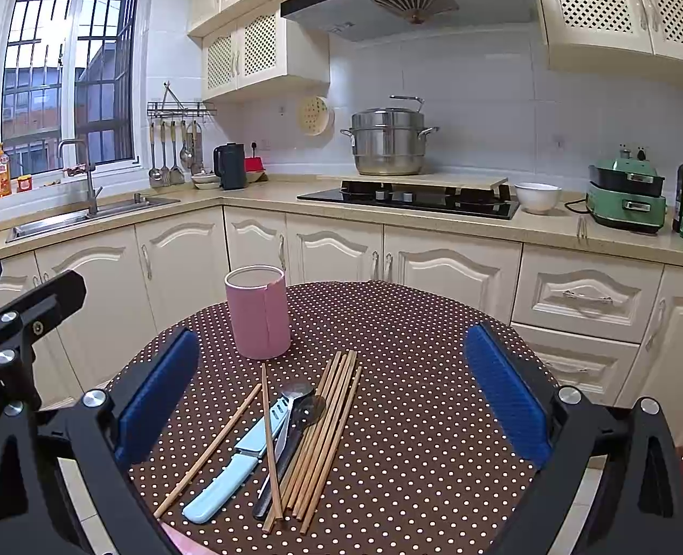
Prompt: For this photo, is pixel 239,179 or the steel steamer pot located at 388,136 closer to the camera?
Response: The steel steamer pot located at 388,136

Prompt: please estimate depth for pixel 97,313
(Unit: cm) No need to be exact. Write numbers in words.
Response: One hundred four centimetres

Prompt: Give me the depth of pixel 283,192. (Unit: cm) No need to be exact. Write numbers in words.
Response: One hundred forty centimetres

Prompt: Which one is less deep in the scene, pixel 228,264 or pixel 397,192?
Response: Pixel 397,192

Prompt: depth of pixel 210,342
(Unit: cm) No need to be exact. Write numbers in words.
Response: Forty-nine centimetres

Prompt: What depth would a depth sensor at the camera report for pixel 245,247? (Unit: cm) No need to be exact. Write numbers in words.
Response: One hundred forty-one centimetres

